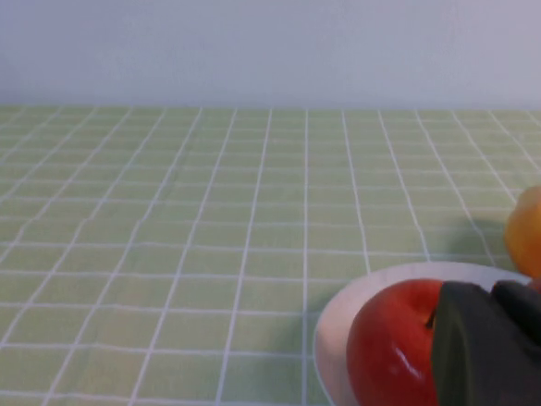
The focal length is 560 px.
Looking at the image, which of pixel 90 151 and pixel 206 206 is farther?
pixel 90 151

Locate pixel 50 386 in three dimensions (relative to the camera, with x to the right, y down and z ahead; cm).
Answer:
(-12.7, 10.6, 32.5)

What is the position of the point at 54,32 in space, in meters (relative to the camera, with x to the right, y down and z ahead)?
(-0.282, -0.222, 0.735)

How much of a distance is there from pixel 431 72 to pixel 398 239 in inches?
13.95

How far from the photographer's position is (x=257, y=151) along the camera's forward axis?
643 mm

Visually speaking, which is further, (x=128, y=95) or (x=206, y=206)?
(x=128, y=95)

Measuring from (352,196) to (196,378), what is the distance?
267 millimetres

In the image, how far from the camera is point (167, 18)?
71.6 cm

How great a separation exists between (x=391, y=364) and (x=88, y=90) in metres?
0.647

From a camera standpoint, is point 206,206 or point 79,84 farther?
point 79,84

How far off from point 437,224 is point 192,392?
27.0 centimetres

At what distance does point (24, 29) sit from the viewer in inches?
28.98

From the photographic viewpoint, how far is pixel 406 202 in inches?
20.75

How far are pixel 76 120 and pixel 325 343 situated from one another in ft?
1.759

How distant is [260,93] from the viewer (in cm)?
76.2

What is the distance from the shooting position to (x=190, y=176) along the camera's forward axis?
58.3cm

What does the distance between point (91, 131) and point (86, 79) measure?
0.103 m

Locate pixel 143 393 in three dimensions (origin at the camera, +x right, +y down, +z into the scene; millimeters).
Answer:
(-72, 109, 319)

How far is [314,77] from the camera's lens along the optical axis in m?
0.746

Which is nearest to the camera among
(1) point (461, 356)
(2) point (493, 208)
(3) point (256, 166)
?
(1) point (461, 356)

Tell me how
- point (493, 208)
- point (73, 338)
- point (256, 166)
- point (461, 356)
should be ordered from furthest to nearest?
point (256, 166), point (493, 208), point (73, 338), point (461, 356)

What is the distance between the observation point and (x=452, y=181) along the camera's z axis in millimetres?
565

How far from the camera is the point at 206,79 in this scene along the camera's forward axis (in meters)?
0.756
